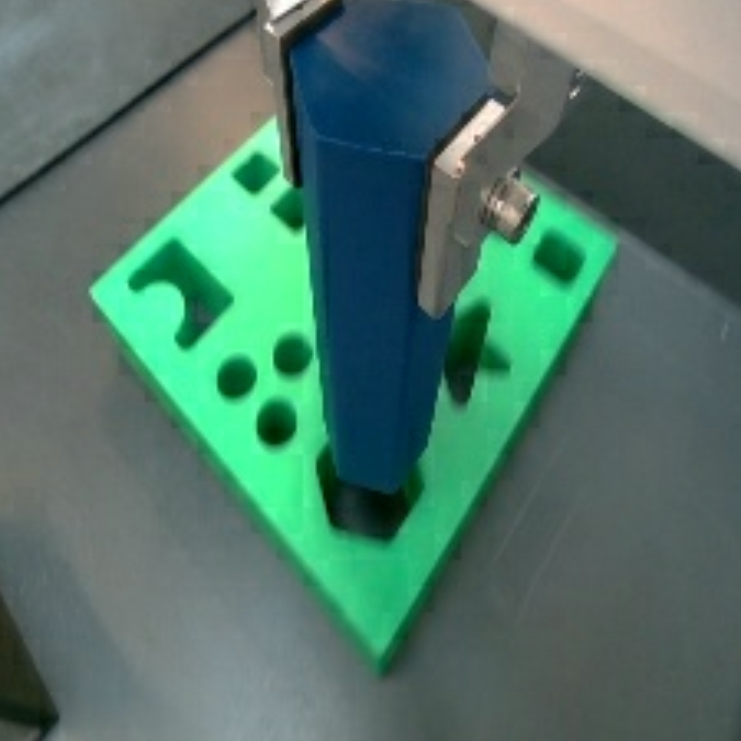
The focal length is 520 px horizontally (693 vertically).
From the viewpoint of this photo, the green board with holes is 13.5 in away.
